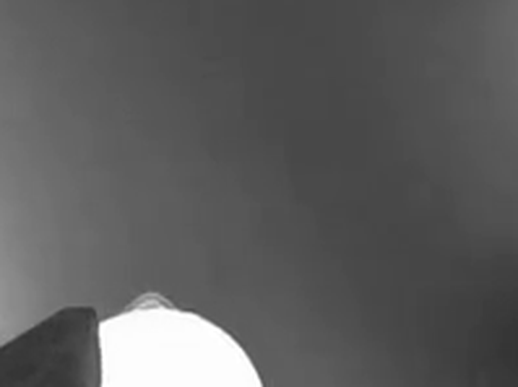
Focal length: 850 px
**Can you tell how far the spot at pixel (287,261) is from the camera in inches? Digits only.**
11.4

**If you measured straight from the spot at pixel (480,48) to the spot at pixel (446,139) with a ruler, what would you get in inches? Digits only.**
1.5

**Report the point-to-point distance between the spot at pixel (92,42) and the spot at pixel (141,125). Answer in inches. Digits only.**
1.3

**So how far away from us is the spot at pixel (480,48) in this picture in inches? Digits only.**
12.6

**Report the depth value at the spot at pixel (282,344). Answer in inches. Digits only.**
11.2

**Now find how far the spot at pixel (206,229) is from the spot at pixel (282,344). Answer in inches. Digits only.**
1.8

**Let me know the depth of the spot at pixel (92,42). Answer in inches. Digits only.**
11.5

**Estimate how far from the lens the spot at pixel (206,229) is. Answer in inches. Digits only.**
11.3

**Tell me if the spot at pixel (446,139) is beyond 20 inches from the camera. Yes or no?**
No

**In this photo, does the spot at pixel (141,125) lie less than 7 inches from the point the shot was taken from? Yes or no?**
No

